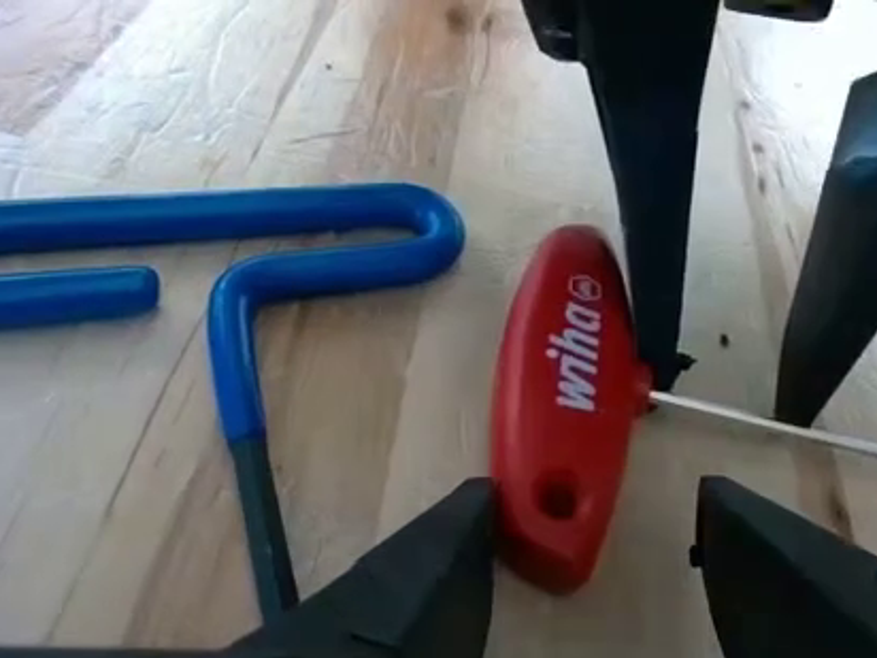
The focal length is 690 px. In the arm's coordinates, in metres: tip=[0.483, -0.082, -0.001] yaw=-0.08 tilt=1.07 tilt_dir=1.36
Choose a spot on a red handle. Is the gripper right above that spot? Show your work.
Red handle: pixel (569, 401)
Where the gripper would land: (606, 509)
Offset right in the picture ≈ -0.010 m
Offset up in the picture ≈ 0.009 m
Picture right, in the arm's axes = (cos(yaw), sin(yaw)) = (cos(-0.08), sin(-0.08)) = (0.997, -0.080)
Picture up, in the arm's axes = (-sin(yaw), cos(yaw)) = (0.080, 0.997)
Move = offset right · picture right + offset up · picture up = -0.010 · (0.997, -0.080) + 0.009 · (0.080, 0.997) = (-0.009, 0.010) m
Target = tip + move = (0.483, -0.082) + (-0.009, 0.010) = (0.474, -0.072) m
Distance to move = √((-0.009)² + 0.010²) = 0.013 m
Lined up (within 0.02 m)? 0.013 < 0.02, so yes
